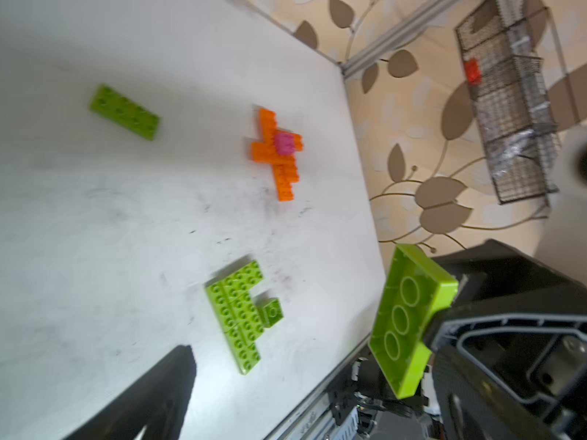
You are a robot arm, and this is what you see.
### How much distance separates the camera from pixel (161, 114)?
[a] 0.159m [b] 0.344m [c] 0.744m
b

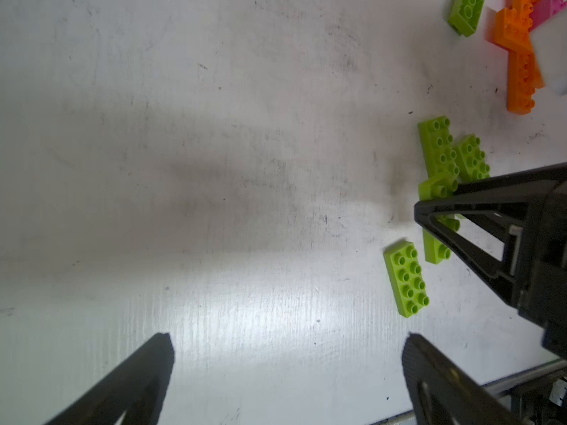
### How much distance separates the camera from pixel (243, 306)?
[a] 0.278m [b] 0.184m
b

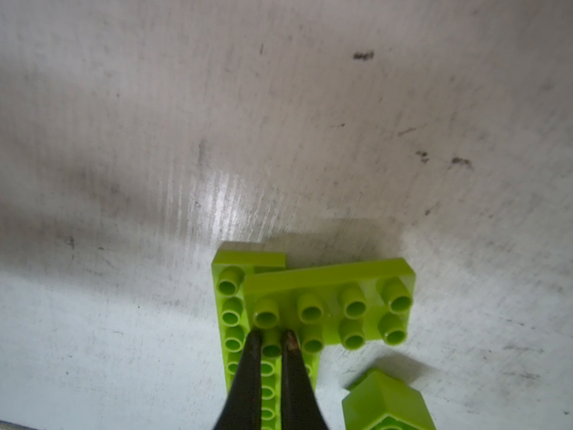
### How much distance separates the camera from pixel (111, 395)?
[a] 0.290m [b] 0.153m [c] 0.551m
b

